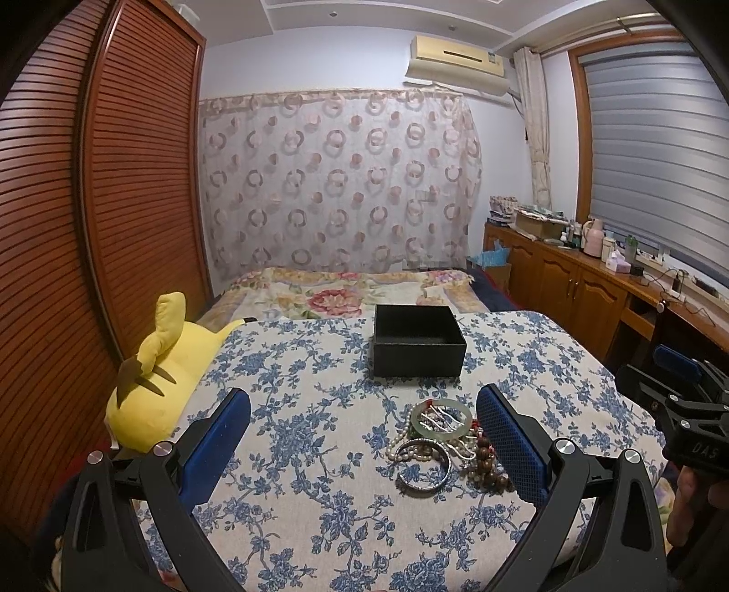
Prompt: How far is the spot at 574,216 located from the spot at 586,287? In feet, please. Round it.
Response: 3 ft

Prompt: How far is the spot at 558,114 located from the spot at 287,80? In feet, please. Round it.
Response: 7 ft

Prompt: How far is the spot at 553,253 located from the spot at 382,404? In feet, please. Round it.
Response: 6 ft

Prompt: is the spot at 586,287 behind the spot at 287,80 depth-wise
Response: nope

